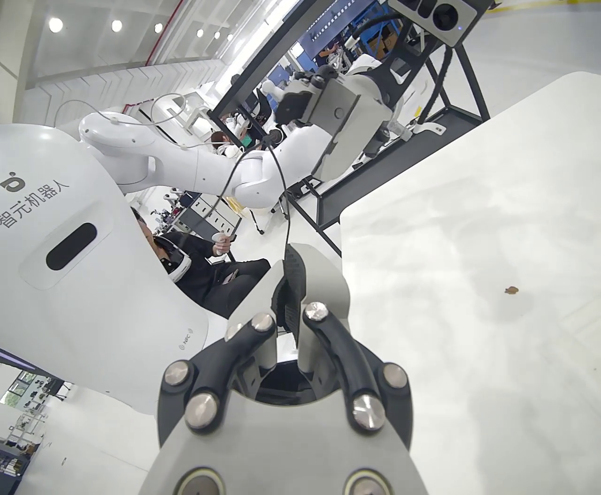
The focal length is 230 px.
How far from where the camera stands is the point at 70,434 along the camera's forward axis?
2.05m

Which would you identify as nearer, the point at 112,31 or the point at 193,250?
the point at 193,250

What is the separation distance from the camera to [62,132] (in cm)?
28.5

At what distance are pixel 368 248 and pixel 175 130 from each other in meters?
5.21

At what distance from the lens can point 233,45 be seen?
4.70 meters

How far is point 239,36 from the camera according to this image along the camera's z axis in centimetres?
453.2

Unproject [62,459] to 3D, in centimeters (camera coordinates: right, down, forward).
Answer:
(-201.7, 187.3, 184.8)

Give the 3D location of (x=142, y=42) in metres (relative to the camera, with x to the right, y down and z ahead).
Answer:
(-2.551, -3.650, 3.688)

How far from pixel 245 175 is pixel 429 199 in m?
0.39

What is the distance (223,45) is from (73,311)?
6.61 metres

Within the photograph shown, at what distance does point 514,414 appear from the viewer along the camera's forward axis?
198 mm

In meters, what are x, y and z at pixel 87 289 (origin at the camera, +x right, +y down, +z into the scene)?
(-0.245, 0.049, 0.274)

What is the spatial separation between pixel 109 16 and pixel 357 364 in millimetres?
5132

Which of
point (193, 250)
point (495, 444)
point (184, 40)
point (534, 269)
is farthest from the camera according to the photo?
point (184, 40)

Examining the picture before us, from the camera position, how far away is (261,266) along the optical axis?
1.07 m

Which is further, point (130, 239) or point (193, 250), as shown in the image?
point (193, 250)

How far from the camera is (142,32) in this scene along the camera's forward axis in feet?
11.50

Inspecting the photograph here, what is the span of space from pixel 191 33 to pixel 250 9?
128.2 cm

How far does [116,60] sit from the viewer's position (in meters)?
3.63

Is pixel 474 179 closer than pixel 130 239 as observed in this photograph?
No

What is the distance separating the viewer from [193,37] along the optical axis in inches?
165.23

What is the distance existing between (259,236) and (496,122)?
91.77 inches

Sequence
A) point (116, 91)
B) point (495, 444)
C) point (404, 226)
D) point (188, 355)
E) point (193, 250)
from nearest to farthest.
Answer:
1. point (495, 444)
2. point (188, 355)
3. point (404, 226)
4. point (193, 250)
5. point (116, 91)
